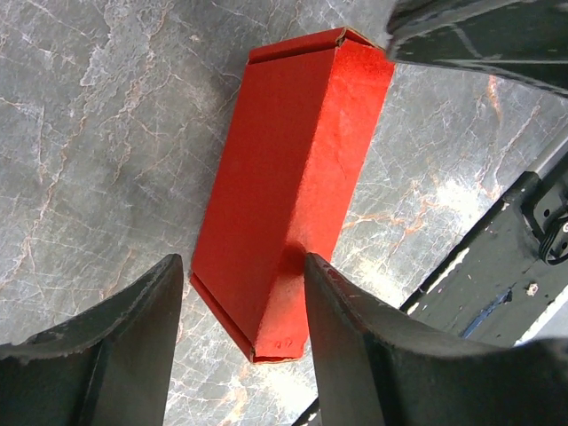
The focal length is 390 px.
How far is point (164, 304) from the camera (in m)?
0.11
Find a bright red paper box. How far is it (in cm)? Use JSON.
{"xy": [317, 77], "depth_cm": 14.2}
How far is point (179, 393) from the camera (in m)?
0.24
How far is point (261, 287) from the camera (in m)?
0.15
